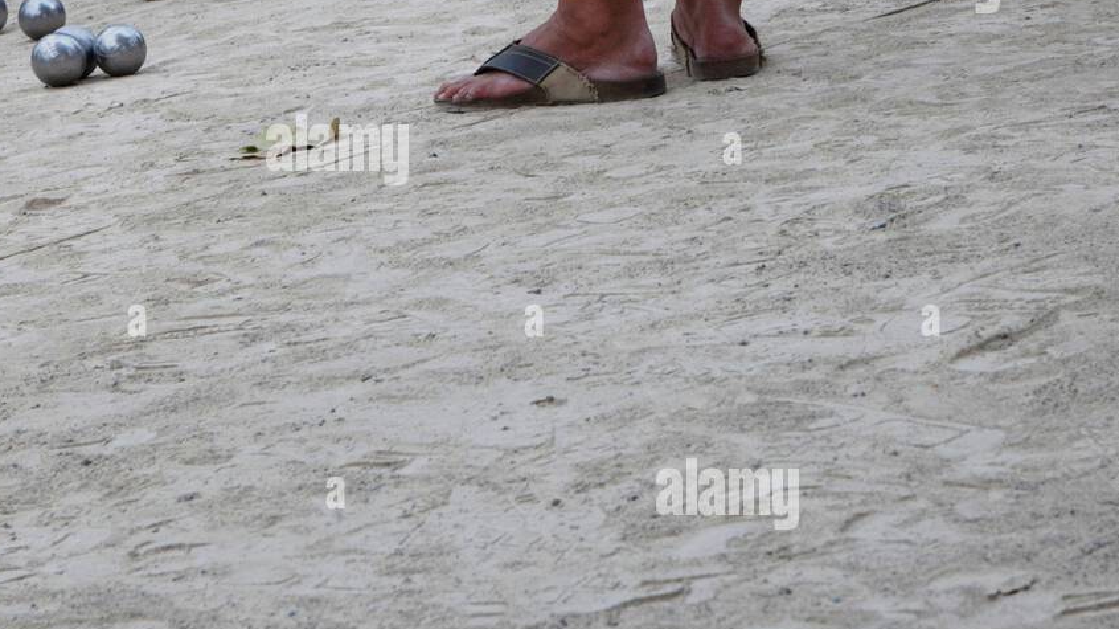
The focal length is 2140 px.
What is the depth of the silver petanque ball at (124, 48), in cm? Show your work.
Edges: (94, 50), (147, 50)
Real span ~ 10.8 cm
Span in the image = 147 - 94 = 53 px
Distance = focal length * real span / span in the image = 2140 * 10.8 / 53 = 436.1 cm
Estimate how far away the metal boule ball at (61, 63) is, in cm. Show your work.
Edges: (30, 62), (92, 62)
Real span ~ 12.5 cm
Span in the image = 92 - 30 = 62 px
Distance = focal length * real span / span in the image = 2140 * 12.5 / 62 = 431.5 cm
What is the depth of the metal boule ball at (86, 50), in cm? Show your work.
Edges: (69, 26), (92, 73)
Real span ~ 10.6 cm
Span in the image = sqrt((92 - 69)**2 + (73 - 26)**2) = 52 px
Distance = focal length * real span / span in the image = 2140 * 10.6 / 52 = 436.2 cm
